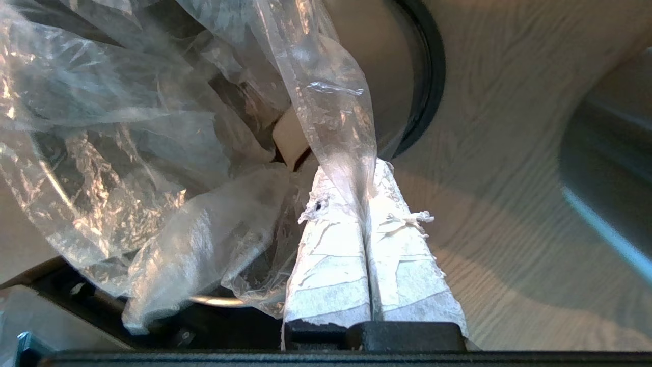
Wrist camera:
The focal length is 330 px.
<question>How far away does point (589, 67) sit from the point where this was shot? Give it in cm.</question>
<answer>approximately 35.4cm</answer>
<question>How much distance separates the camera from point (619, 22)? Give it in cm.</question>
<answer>approximately 33.5cm</answer>
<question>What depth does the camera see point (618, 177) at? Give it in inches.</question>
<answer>approximately 11.5in</answer>
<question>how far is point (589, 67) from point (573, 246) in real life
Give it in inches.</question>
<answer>approximately 8.6in</answer>
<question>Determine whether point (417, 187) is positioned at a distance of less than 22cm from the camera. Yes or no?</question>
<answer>no</answer>
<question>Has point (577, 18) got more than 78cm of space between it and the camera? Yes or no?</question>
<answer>no</answer>
